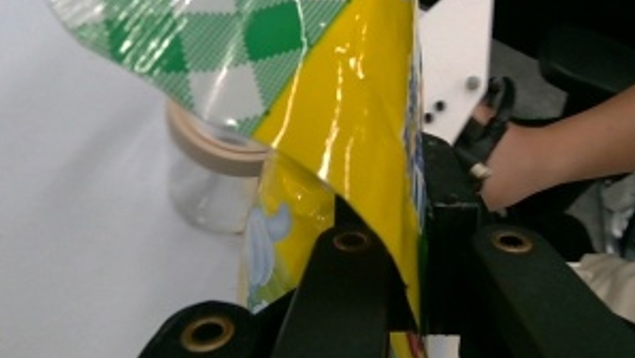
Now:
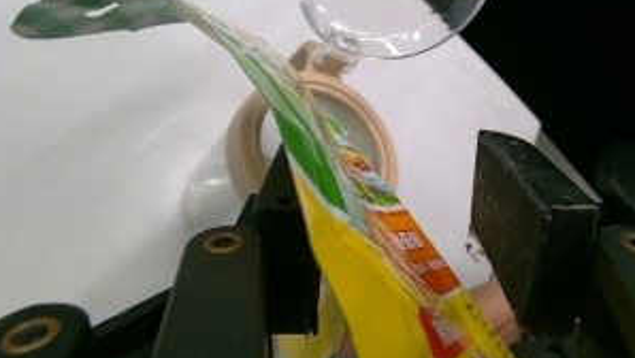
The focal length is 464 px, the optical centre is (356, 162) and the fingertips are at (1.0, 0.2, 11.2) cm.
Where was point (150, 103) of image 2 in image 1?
[120, 127]
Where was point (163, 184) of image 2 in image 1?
[149, 183]
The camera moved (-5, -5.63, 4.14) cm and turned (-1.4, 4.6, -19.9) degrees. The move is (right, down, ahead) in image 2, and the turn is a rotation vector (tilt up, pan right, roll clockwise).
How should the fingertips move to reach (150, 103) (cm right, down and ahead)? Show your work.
Same point in image 1: (120, 127)
Lens distortion: small
Corrected for the turn = (120, 127) rotated by (1.4, -4.6, 19.9) degrees = (100, 25)
Disparity in y = 25 − 103 = -78 px
Pixels from centre = 25 − 162 = -137 px
Depth = (focal length × move down − pixels from centre × move ahead) / disparity = (464 × (-5.63) − (-137) × 4.14) / (-78) = (-2612.32 − (-567.18)) / (-78) = -2045.14 / (-78) = 26.2 cm
Right of the camera = (x − centre x) × depth / focal length = (150 − 356) × 26.2 / 464 = -11.6 cm
Down from the camera = (y − centre y) × depth / focal length = (103 − 162) × 26.2 / 464 = -3.3 cm
From the fingertips = (right, down, depth) − fingertips = (-11.6, -3.3, 26.2) − (1.0, 0.2, 11.2) = (-12.6, -3.5, 15.0) cm
Is that point where the fingertips would close? no
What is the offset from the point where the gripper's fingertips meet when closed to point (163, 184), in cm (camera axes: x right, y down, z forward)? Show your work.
Same point in image 1: (149, 183)
Lens distortion: small
Corrected for the turn = (149, 183) rotated by (1.4, -4.6, 19.9) degrees = (111, 91)
Disparity in y = 91 − 184 = -93 px
Pixels from centre = 91 − 162 = -71 px
Depth = (focal length × move down − pixels from centre × move ahead) / disparity = (464 × (-5.63) − (-71) × 4.14) / (-93) = (-2612.32 − (-293.94)) / (-93) = -2318.38 / (-93) = 24.9 cm
Right of the camera = (x − centre x) × depth / focal length = (163 − 356) × 24.9 / 464 = -10.4 cm
Down from the camera = (y − centre y) × depth / focal length = (184 − 162) × 24.9 / 464 = 1.2 cm
From the fingertips = (right, down, depth) − fingertips = (-10.4, 1.2, 24.9) − (1.0, 0.2, 11.2) = (-11.4, 1.0, 13.7) cm
Is that point where the fingertips would close? no
